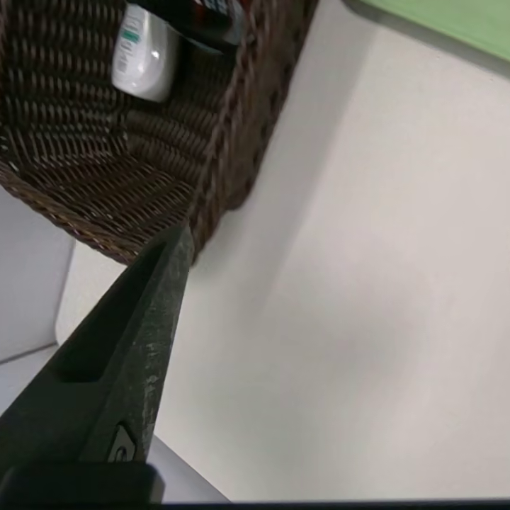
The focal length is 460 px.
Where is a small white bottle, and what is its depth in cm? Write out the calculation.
Location: (144, 68)
Endpoints: (116, 45), (176, 62)
Apparent size = √((176 − 116)² + (62 − 45)²) = 62 px
Real size ≈ 4.4 cm
Distance from the camera = focal length × real size / apparent size = 460 × 4.4 / 62 = 32.6 cm
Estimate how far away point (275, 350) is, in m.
0.38
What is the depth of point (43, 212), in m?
0.31
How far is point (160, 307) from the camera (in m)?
0.10
